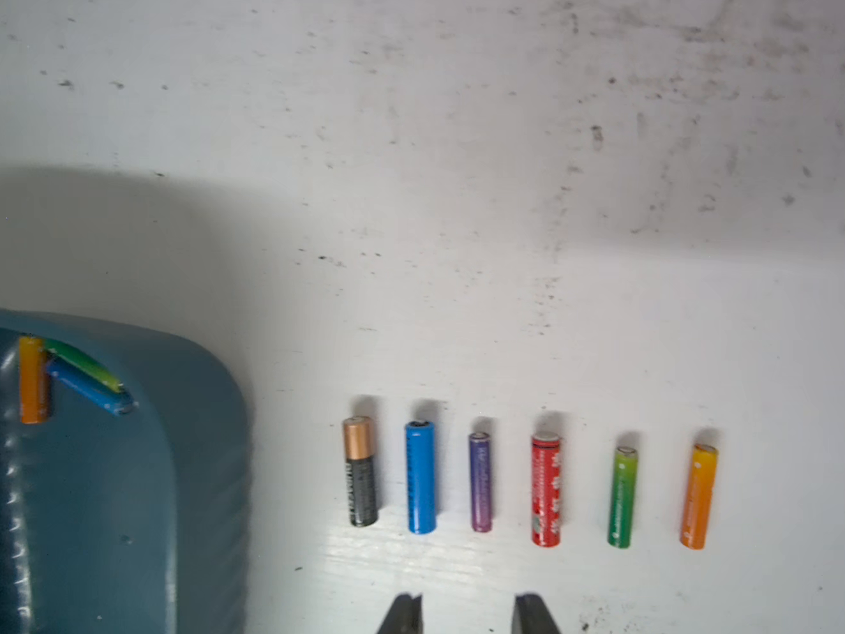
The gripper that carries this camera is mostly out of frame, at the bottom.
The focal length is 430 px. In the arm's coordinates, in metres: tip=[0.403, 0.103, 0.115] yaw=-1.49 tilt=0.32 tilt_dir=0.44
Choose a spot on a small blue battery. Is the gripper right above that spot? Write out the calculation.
Small blue battery: pixel (419, 430)
Where the gripper would land: (483, 456)
Gap right in the image ≈ -0.028 m
Gap up in the image ≈ 0.010 m
Image right, in the arm's axes = (cos(yaw), sin(yaw)) = (cos(-1.49), sin(-1.49)) = (0.081, -0.997)
Image up, in the arm's axes = (-sin(yaw), cos(yaw)) = (0.997, 0.081)
Move = gap right × image right + gap up × image up = -0.028 × (0.081, -0.997) + 0.010 × (0.997, 0.081) = (0.008, 0.029) m
New position = tip + move = (0.403, 0.103) + (0.008, 0.029) = (0.411, 0.132) m
Length of the move = √(0.008² + 0.029²) = 0.030 m
Lined up (within 0.02 m)? 0.030 ≥ 0.02, so no
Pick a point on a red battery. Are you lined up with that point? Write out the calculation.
Red battery: pixel (547, 444)
Where the gripper would land: (483, 456)
Gap right in the image ≈ 0.028 m
Gap up in the image ≈ 0.008 m
Image right, in the arm's axes = (cos(yaw), sin(yaw)) = (cos(-1.49), sin(-1.49)) = (0.081, -0.997)
Image up, in the arm's axes = (-sin(yaw), cos(yaw)) = (0.997, 0.081)
Move = gap right × image right + gap up × image up = 0.028 × (0.081, -0.997) + 0.008 × (0.997, 0.081) = (0.010, -0.027) m
New position = tip + move = (0.403, 0.103) + (0.010, -0.027) = (0.413, 0.076) m
Length of the move = √(0.010² + (-0.027)²) = 0.029 m
Lined up (within 0.02 m)? 0.029 ≥ 0.02, so no
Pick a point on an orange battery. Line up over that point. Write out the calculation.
Orange battery: pixel (704, 460)
Where the gripper would land: (483, 456)
Gap right in the image ≈ 0.095 m
Gap up in the image ≈ 0.002 m
Image right, in the arm's axes = (cos(yaw), sin(yaw)) = (cos(-1.49), sin(-1.49)) = (0.081, -0.997)
Image up, in the arm's axes = (-sin(yaw), cos(yaw)) = (0.997, 0.081)
Move = gap right × image right + gap up × image up = 0.095 × (0.081, -0.997) + 0.002 × (0.997, 0.081) = (0.010, -0.095) m
New position = tip + move = (0.403, 0.103) + (0.010, -0.095) = (0.413, 0.008) m
Length of the move = √(0.010² + (-0.095)²) = 0.096 m
Already lined up (within 0.02 m)? 0.096 ≥ 0.02, so no
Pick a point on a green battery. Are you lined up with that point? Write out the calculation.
Green battery: pixel (628, 457)
Where the gripper would land: (483, 456)
Gap right in the image ≈ 0.062 m
Gap up in the image ≈ 0.002 m
Image right, in the arm's axes = (cos(yaw), sin(yaw)) = (cos(-1.49), sin(-1.49)) = (0.081, -0.997)
Image up, in the arm's axes = (-sin(yaw), cos(yaw)) = (0.997, 0.081)
Move = gap right × image right + gap up × image up = 0.062 × (0.081, -0.997) + 0.002 × (0.997, 0.081) = (0.007, -0.062) m
New position = tip + move = (0.403, 0.103) + (0.007, -0.062) = (0.410, 0.041) m
Length of the move = √(0.007² + (-0.062)²) = 0.062 m
Lined up (within 0.02 m)? 0.062 ≥ 0.02, so no
